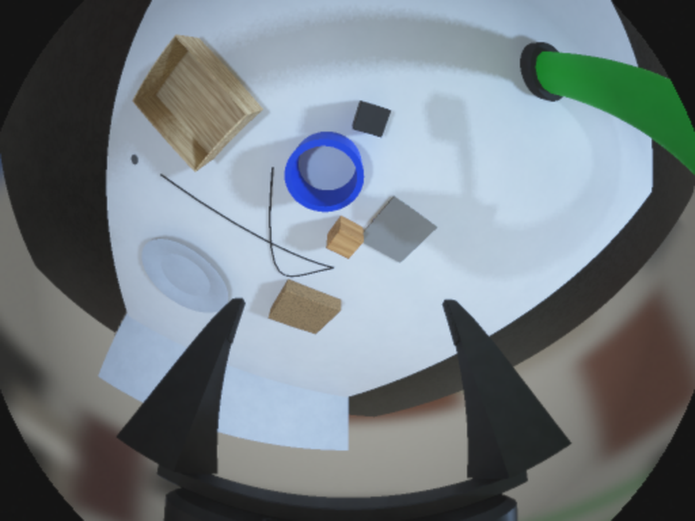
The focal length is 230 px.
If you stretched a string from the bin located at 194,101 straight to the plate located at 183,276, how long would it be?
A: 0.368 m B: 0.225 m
A: 0.368 m
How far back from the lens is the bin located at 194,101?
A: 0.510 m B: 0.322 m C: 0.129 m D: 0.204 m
D: 0.204 m
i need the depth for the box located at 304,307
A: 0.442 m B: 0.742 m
A: 0.442 m
